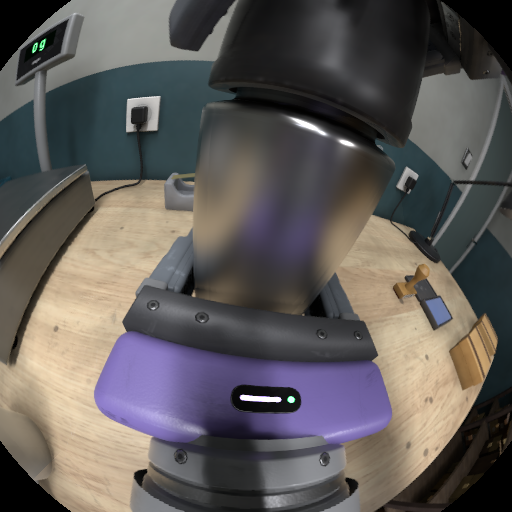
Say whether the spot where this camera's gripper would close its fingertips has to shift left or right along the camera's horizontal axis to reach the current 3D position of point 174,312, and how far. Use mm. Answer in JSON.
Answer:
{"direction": "left", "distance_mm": 27}

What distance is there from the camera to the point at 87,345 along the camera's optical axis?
12.9 cm

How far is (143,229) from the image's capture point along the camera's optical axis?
274 mm

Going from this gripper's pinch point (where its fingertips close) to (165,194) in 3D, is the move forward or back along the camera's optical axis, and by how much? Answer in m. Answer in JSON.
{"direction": "forward", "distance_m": 0.147}

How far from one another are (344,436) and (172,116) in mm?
503

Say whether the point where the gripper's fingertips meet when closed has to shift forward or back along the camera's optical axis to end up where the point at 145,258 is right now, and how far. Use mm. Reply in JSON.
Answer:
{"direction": "forward", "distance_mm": 80}

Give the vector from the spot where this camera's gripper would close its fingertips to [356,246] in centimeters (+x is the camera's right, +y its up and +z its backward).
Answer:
(22.1, 1.4, -22.5)

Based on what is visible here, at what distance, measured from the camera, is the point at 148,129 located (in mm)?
315

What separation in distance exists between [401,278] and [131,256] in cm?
51.4

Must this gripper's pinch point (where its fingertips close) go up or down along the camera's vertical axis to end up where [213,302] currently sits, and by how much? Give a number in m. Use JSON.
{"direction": "down", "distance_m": 0.024}

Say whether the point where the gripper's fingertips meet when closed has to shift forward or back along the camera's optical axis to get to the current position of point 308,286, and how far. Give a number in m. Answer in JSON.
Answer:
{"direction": "back", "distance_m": 0.084}

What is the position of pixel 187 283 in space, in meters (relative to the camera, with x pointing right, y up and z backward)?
(-0.039, -0.016, -0.103)

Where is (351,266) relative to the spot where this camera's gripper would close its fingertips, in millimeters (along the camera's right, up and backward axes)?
(177, -26, -168)

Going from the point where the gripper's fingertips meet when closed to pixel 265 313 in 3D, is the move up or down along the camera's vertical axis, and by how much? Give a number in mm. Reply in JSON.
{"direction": "down", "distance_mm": 28}

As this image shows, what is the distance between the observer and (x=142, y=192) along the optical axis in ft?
1.169

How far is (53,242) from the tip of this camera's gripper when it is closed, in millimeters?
299

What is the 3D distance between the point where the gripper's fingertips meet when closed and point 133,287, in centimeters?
16.3

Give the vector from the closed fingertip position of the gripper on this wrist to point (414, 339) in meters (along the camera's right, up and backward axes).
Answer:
(0.269, -0.149, -0.068)

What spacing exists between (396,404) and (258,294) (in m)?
0.261

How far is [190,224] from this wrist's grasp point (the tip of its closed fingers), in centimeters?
19.6
